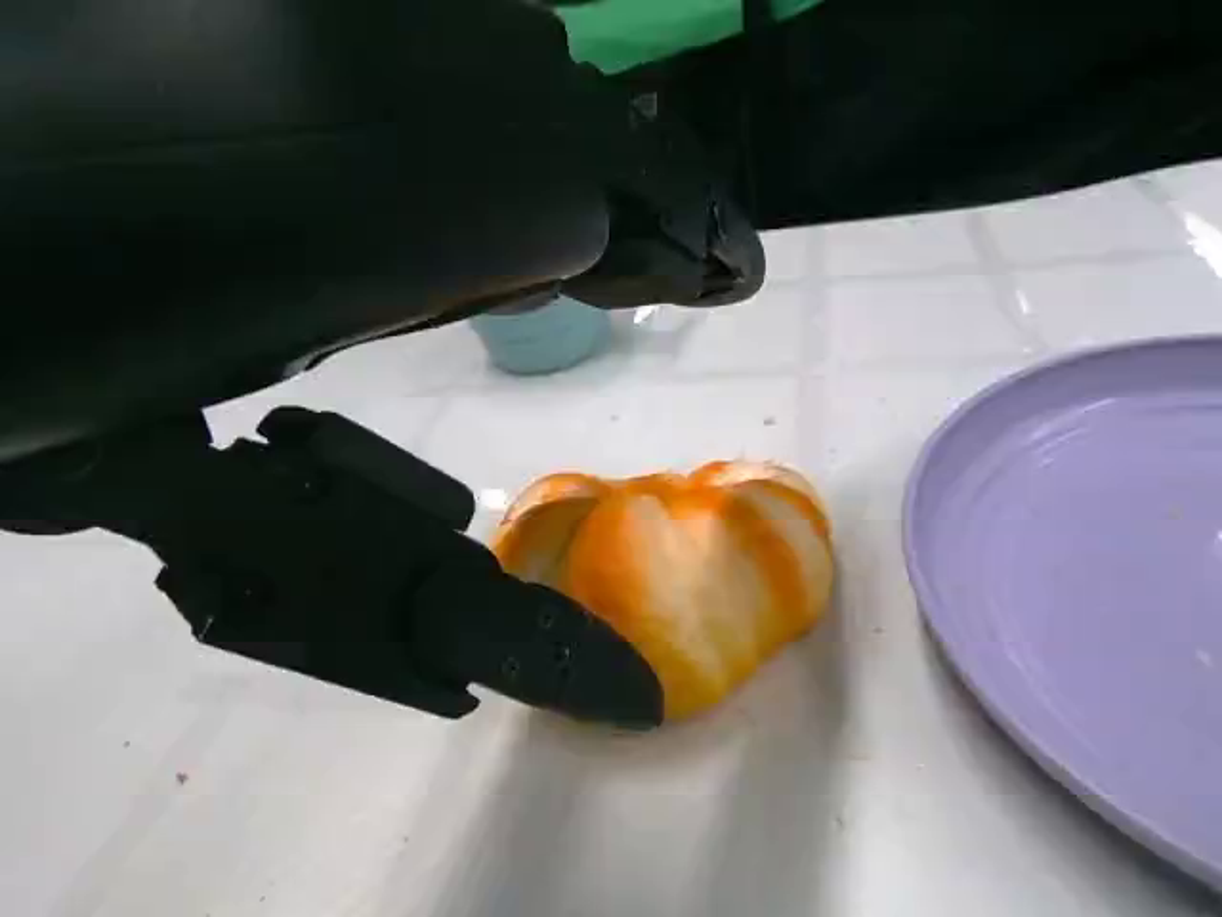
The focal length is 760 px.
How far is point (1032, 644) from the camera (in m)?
0.193
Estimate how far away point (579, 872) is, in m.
0.176
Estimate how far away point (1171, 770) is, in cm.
16.1
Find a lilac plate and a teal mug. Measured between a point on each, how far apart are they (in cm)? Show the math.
Lilac plate: at (1089, 574), depth: about 20.6 cm
Teal mug: at (545, 335), depth: about 37.4 cm
Offset across the image: about 19.2 cm
Depth offset = 37.4 - 20.6 = 16.8 cm
Total distance = sqrt(offset across the image^2 + depth offset^2) = sqrt(19.2^2 + 16.8^2) = 25.5 cm
